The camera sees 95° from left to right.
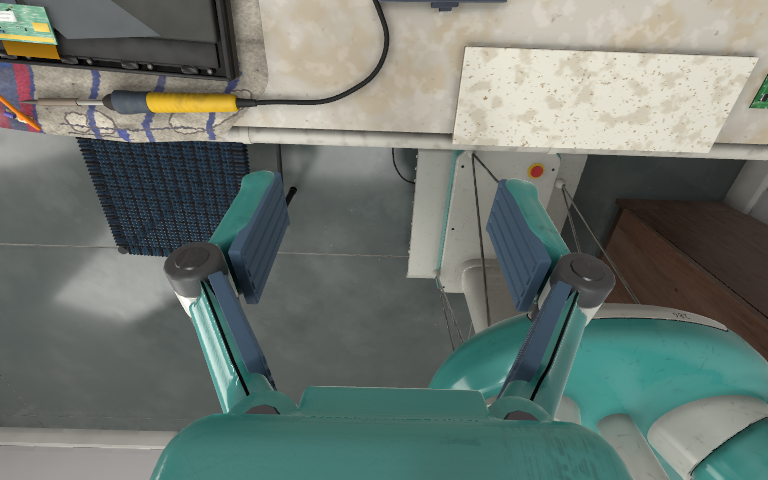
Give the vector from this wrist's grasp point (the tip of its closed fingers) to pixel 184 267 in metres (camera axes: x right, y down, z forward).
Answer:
(-0.054, 0.019, -0.044)

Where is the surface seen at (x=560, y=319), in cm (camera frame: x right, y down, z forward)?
(4.3, 1.9, 8.5)

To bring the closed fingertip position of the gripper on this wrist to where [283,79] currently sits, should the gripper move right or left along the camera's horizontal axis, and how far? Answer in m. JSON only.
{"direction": "left", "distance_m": 0.110}

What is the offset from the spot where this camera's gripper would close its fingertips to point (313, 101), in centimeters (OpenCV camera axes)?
(-7.9, -14.0, 25.1)

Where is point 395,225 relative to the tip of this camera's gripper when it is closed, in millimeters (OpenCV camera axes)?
(42, -44, 1214)

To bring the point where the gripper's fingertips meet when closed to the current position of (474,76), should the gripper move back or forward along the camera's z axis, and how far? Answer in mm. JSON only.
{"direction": "forward", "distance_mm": 234}

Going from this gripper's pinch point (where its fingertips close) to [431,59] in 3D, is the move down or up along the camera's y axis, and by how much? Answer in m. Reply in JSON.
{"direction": "up", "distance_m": 0.177}

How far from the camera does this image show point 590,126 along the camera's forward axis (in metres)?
0.396

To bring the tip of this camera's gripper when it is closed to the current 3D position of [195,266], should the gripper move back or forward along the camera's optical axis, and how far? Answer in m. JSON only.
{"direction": "back", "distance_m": 0.043}

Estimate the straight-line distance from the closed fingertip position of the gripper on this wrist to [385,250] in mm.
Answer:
1277

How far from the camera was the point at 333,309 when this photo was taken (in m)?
1.584

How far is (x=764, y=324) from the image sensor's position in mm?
759

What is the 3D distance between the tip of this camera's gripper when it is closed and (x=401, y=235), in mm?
1240

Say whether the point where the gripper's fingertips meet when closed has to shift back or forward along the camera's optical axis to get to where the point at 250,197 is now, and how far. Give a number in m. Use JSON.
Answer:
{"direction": "back", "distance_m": 0.019}

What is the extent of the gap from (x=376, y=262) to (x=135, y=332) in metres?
1.222

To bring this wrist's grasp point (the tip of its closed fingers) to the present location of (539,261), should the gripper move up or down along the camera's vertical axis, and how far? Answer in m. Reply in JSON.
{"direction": "down", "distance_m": 0.018}

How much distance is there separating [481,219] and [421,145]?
714 millimetres

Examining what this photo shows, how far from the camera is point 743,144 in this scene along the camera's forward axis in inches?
16.51

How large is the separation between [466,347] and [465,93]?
356 mm

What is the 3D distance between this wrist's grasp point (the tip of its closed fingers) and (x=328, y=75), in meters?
0.299
